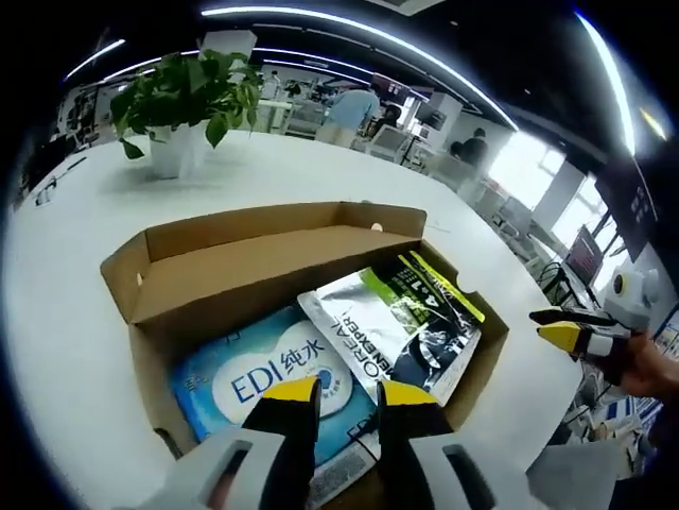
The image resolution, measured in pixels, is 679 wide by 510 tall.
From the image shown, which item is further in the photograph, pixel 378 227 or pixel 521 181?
pixel 521 181

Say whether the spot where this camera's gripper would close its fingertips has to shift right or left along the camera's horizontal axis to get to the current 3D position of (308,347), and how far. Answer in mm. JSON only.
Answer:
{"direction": "left", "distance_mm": 28}

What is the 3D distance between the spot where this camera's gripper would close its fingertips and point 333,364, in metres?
0.032

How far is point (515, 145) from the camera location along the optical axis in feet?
10.325

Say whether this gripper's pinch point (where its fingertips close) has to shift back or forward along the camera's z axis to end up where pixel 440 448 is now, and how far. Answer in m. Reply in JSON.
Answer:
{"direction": "back", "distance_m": 0.073}

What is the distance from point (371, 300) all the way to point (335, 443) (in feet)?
0.383

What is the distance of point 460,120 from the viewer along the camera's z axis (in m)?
4.087

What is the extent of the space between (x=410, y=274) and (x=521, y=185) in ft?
15.960

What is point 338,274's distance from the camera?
19.1 cm

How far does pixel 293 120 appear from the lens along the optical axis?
7.389 feet

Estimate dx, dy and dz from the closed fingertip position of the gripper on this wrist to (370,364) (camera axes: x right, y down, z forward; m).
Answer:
(0.017, 0.011, 0.022)

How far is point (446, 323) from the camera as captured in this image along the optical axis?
7.68 inches

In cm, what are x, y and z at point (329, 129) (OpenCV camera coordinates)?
(-21.0, -152.7, 194.9)

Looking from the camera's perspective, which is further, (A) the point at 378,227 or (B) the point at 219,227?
(A) the point at 378,227

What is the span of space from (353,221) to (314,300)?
0.205 metres

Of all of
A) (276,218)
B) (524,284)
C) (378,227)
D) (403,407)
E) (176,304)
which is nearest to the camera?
(403,407)

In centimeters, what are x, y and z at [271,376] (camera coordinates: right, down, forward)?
(-5.4, 6.9, 13.7)

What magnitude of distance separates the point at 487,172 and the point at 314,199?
5.015m

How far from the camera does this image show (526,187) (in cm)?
312.9

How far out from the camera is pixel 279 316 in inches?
6.55

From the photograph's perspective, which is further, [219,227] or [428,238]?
[428,238]

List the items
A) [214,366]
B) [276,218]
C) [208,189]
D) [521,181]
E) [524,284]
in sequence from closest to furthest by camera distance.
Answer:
1. [214,366]
2. [276,218]
3. [208,189]
4. [524,284]
5. [521,181]

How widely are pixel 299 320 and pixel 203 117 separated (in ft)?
1.402

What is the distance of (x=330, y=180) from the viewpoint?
1.765 feet

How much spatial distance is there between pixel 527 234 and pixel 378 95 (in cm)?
260.1

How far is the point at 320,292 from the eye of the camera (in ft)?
0.572

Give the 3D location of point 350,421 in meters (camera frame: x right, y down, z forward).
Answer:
(0.001, 0.098, 0.130)
